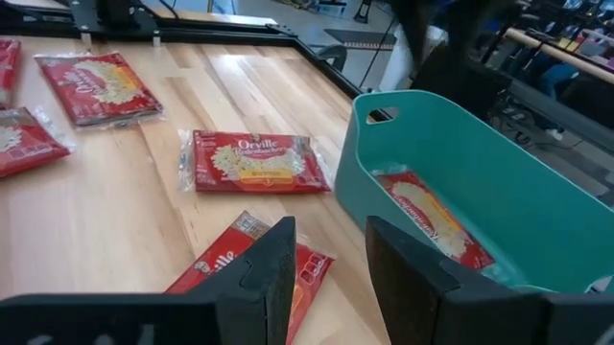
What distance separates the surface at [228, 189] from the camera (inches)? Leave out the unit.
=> 13.5
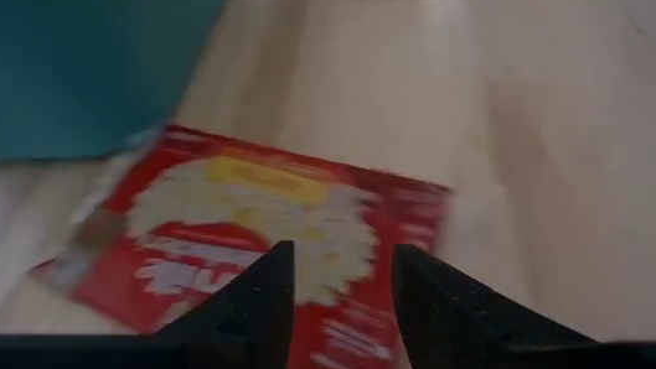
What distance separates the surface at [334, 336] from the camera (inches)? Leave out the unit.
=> 5.4
